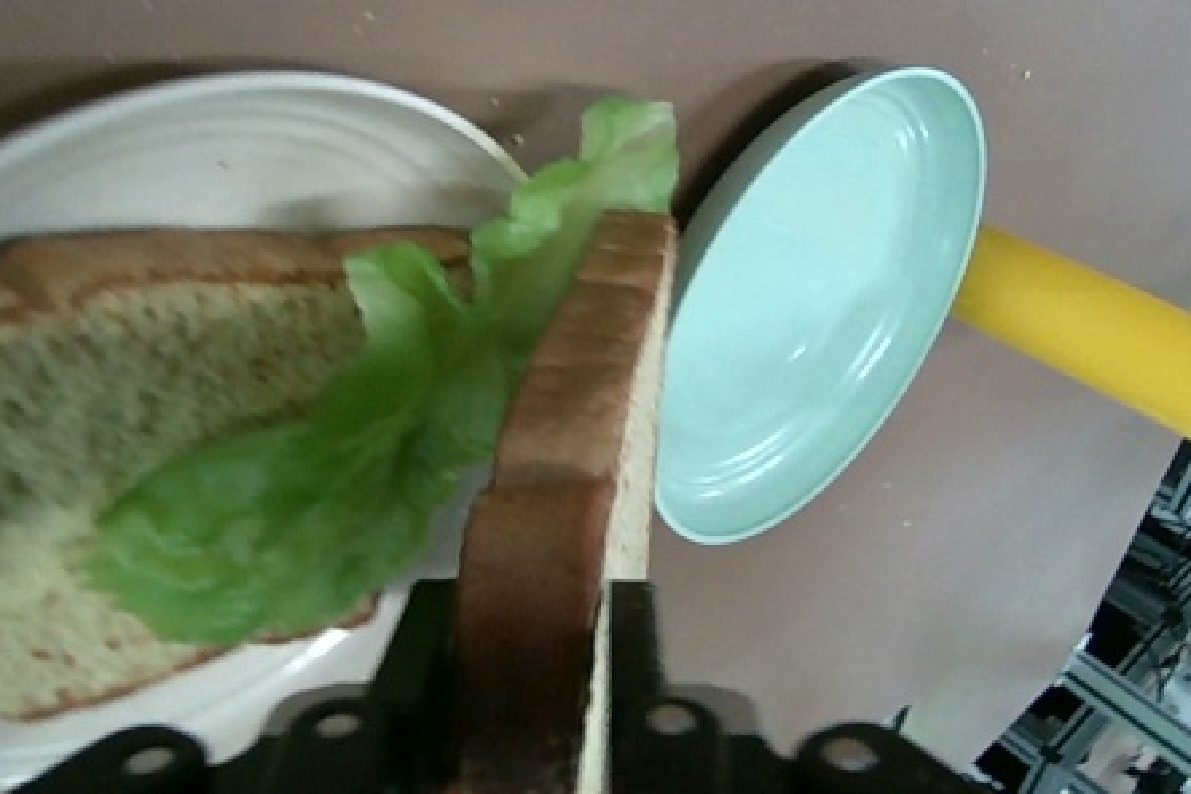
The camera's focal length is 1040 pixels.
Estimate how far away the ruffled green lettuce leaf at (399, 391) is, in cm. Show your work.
True size ≈ 17.0 cm
Edge pixels: (162, 636), (672, 110)
Apparent size = √((672 − 162)² + (636 − 110)²) = 733 px
Distance from the camera = focal length × true size ÷ apparent size = 1040 × 17.0 ÷ 733 = 24.1 cm
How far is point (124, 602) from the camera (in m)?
0.225
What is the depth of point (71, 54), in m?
0.196
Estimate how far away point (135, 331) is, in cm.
20.4
